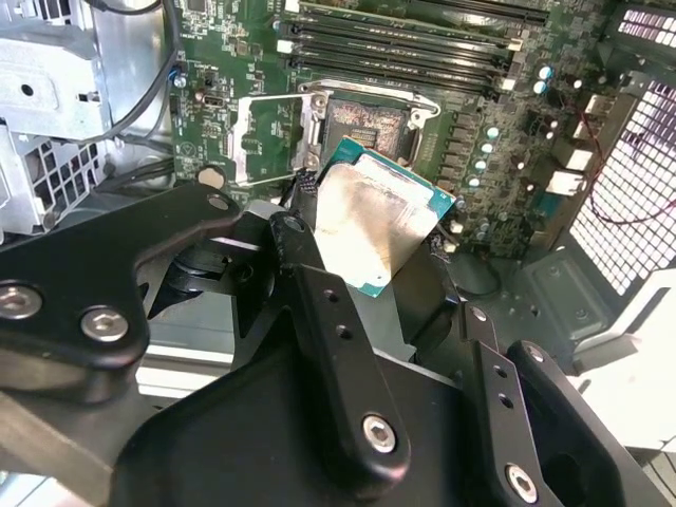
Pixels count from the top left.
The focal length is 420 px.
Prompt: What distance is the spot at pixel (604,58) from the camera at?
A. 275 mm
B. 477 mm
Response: A

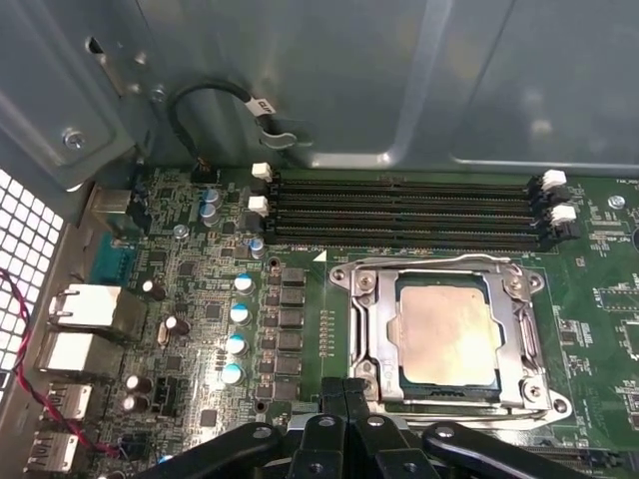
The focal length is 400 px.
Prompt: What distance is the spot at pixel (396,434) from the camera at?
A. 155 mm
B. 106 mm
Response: B

